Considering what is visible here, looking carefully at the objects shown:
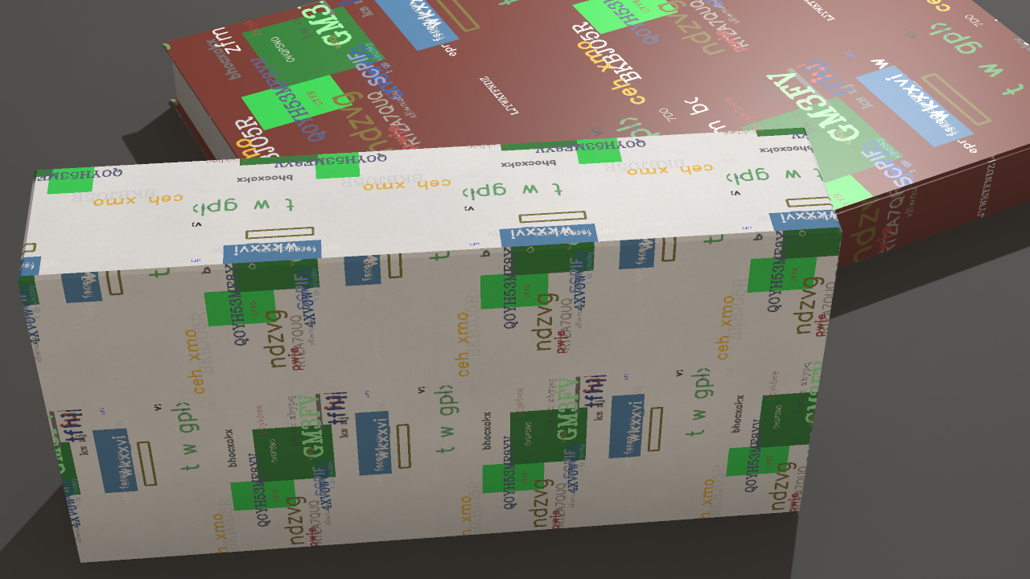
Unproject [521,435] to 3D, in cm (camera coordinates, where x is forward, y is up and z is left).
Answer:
(43.6, -3.4, -0.2)

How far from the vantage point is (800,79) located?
0.57 metres

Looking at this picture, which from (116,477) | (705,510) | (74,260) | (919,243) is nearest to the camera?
(74,260)

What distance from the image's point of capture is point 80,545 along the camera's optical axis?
17.57 inches

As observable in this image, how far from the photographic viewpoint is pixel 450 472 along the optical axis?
44.2cm

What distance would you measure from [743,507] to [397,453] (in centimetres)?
8.8

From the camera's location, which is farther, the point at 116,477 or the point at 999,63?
the point at 999,63

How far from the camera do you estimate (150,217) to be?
0.41 m

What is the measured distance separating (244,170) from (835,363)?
0.18m

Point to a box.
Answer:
[430, 339]

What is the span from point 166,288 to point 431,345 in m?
0.06

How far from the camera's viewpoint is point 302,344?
0.41m

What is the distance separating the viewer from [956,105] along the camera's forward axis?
1.829ft

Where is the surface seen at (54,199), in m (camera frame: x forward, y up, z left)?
(0.411, 0.020, 0.101)

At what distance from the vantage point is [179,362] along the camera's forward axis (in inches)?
16.17

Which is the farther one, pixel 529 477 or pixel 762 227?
pixel 529 477

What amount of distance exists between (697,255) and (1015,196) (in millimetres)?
185

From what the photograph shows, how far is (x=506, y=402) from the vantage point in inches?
16.89
